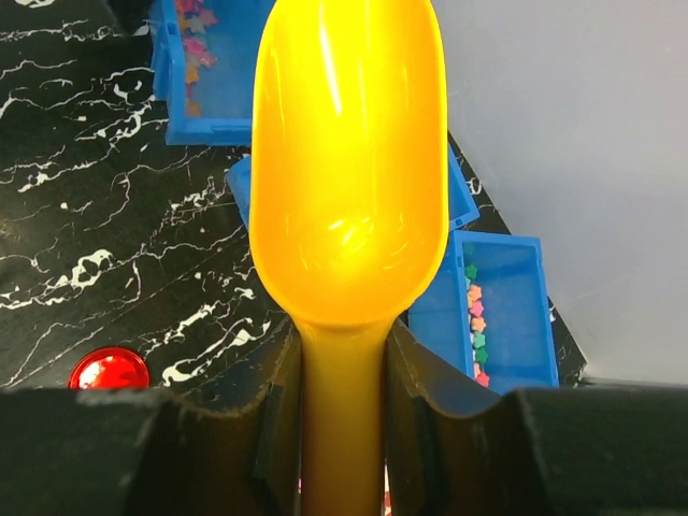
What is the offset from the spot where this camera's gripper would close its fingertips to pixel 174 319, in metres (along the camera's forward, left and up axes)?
(0.271, 0.172, -0.038)

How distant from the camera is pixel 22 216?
0.372 meters

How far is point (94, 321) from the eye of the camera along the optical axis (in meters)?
0.385

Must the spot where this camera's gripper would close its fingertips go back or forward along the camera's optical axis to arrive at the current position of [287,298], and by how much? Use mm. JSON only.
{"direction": "back", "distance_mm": 35}

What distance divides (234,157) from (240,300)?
0.163 meters

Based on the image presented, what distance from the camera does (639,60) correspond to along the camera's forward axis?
17.44 inches

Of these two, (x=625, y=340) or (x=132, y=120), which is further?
(x=625, y=340)

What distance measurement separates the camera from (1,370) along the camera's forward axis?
0.348 m

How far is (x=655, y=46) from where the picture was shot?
1.404 feet

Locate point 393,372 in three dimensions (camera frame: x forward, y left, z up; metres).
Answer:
(0.101, -0.011, -0.026)

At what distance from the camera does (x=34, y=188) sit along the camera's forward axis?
380mm

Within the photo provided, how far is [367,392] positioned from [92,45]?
484 mm

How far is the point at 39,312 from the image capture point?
0.367 metres

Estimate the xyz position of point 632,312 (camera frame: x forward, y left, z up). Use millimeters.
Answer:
(619, -423, -74)

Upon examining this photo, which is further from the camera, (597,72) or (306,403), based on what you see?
(597,72)

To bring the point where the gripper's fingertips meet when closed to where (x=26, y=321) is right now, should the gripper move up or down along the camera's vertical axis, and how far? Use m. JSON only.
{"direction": "down", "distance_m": 0.032}

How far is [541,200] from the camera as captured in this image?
24.48 inches

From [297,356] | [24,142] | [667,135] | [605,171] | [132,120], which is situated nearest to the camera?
[297,356]

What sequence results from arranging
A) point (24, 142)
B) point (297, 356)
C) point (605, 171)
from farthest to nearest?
point (605, 171) > point (24, 142) > point (297, 356)

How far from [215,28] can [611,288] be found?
642 millimetres

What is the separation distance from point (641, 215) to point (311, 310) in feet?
1.885

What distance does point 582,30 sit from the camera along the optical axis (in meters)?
0.463

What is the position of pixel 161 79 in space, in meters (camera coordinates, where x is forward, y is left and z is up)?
(0.422, 0.188, 0.186)

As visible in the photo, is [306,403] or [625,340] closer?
[306,403]

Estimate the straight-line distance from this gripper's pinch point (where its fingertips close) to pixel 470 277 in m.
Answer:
0.486

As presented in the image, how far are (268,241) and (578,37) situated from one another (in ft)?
1.688

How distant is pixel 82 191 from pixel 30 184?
0.040 metres
